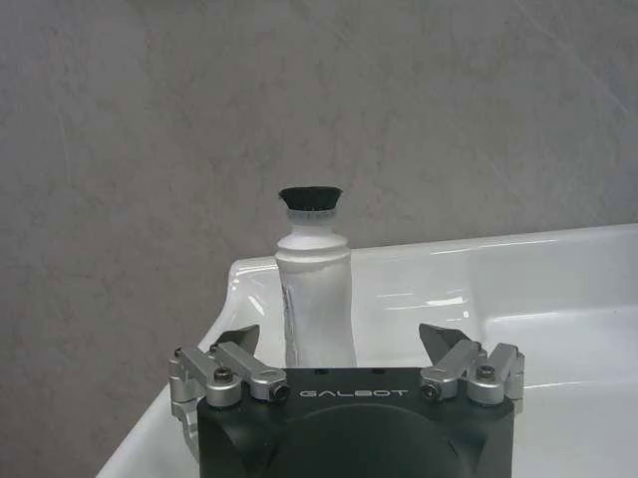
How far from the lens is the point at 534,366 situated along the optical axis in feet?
0.91

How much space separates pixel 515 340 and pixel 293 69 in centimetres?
28.5

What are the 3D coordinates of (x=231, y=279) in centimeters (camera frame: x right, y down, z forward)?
(-7.9, 3.1, 34.5)

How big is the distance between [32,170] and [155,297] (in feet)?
0.55

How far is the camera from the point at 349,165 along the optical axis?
1.128 feet

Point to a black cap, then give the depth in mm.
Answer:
[311,199], 186 mm

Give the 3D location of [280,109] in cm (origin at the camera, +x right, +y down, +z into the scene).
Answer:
(-3.5, -11.7, 33.7)

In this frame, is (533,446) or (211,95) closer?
(533,446)

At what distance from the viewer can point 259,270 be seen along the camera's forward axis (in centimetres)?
35.0

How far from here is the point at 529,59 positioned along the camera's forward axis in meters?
0.31

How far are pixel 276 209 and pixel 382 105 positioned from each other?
130mm

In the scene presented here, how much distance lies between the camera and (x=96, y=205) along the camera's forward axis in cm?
37.8

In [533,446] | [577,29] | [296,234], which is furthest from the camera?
[577,29]

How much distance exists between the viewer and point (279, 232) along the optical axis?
1.201 feet

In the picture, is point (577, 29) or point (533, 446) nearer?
point (533, 446)

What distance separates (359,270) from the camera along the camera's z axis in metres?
0.34

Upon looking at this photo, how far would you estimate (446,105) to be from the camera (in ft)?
1.07

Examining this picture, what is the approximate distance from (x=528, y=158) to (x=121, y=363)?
45.6 cm
